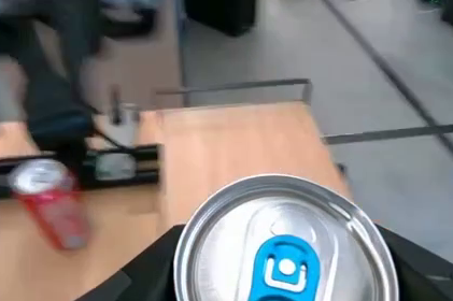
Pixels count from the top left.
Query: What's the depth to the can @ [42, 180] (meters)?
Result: 0.403 m
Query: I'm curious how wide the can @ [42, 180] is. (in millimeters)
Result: 63 mm
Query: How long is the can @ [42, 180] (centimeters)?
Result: 13.0 cm
